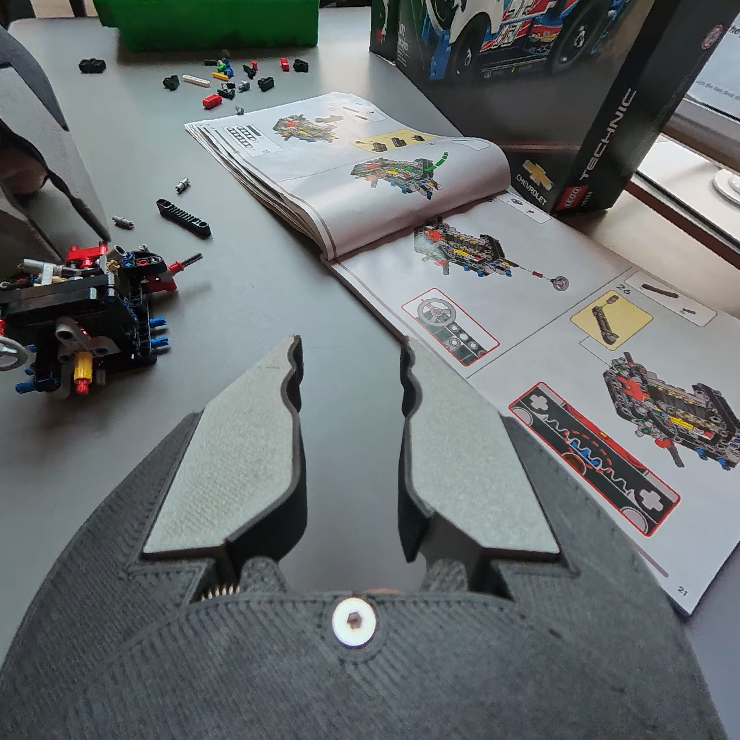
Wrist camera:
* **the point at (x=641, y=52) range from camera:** 23.0cm
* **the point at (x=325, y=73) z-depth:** 48.3cm
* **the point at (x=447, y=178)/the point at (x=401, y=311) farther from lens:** the point at (x=447, y=178)
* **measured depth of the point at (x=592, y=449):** 19.0cm
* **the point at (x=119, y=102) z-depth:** 39.3cm
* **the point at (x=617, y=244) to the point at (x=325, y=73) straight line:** 43.0cm
